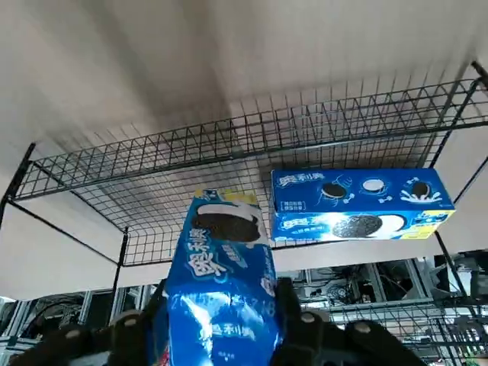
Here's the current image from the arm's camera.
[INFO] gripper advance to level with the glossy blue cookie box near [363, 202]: 13.2 cm
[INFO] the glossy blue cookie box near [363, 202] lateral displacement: right by 12.2 cm
